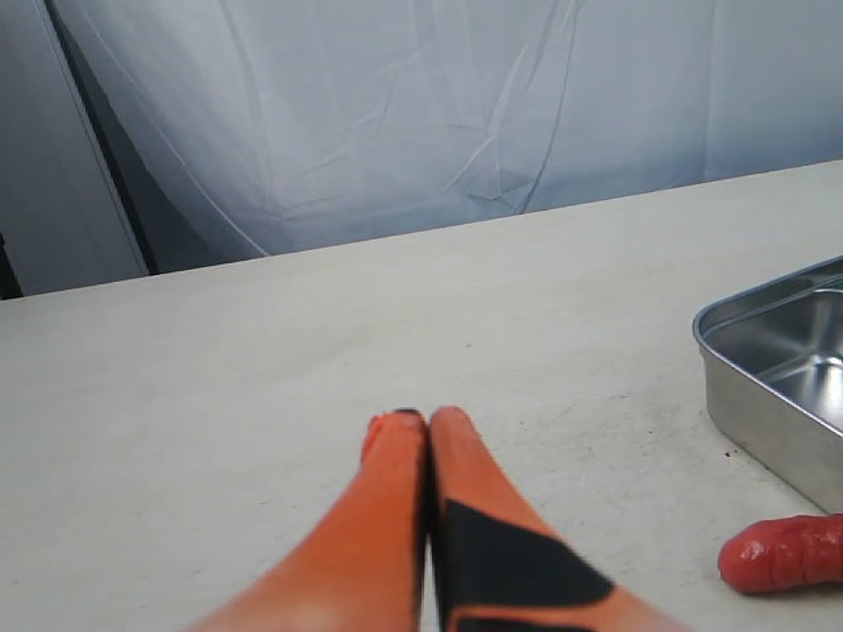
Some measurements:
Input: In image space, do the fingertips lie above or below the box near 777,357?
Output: below
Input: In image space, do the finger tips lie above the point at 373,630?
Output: yes
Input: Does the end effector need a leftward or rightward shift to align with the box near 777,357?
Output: right
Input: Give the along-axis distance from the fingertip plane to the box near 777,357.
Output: 26.8cm
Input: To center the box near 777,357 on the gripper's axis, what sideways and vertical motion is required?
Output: 22.3cm right; 11.4cm down
